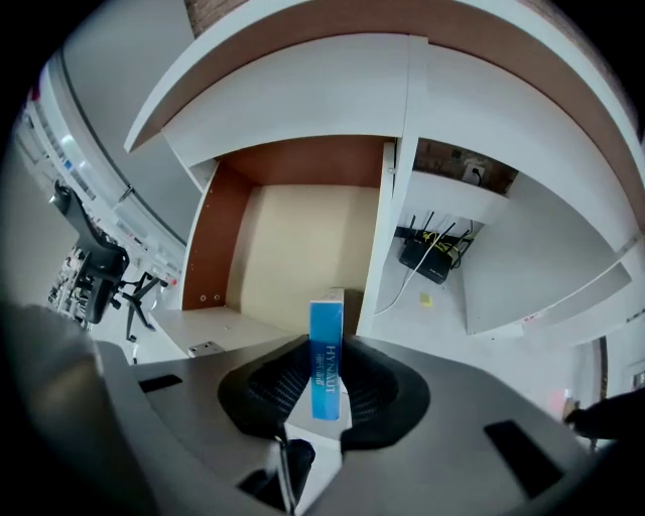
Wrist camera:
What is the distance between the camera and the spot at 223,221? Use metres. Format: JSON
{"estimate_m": 0.265}
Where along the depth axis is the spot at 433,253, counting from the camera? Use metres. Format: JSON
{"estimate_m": 0.767}
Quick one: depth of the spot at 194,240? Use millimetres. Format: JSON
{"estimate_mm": 217}
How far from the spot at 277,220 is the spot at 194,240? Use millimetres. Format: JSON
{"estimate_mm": 164}
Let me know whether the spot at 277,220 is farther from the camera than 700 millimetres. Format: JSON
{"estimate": false}
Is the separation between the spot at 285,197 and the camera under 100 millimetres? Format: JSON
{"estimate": false}
